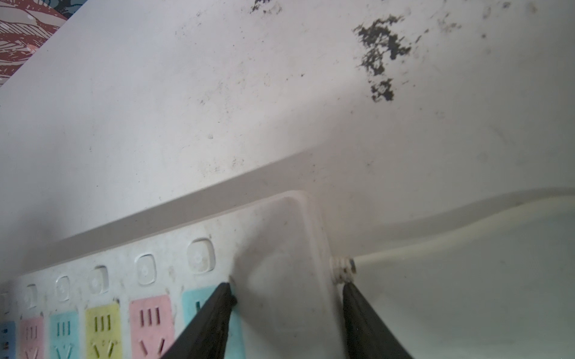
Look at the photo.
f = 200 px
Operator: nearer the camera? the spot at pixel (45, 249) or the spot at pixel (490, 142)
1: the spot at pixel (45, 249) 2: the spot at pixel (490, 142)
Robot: 2
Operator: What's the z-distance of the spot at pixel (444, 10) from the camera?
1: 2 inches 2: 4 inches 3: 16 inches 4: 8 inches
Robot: 2
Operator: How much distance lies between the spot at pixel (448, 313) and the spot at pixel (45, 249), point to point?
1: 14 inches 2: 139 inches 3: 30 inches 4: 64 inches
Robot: 1
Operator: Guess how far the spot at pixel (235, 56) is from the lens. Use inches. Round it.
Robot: 6 inches
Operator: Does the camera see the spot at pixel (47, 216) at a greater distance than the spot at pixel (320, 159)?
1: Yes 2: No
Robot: 1
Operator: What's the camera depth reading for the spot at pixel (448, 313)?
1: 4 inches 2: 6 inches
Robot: 1
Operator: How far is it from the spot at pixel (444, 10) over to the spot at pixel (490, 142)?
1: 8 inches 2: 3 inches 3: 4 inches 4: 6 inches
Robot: 2
